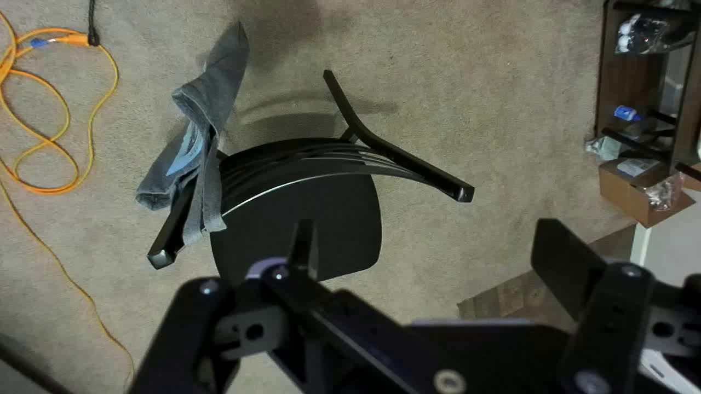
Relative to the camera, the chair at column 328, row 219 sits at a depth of 1057 mm.
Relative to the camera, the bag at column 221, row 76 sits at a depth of 751 mm.
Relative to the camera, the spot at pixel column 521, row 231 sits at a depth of 2027 mm.
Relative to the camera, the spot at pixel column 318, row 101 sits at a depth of 1382 mm.
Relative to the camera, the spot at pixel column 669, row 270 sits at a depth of 2220 mm.
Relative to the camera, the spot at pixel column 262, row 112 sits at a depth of 1345 mm.
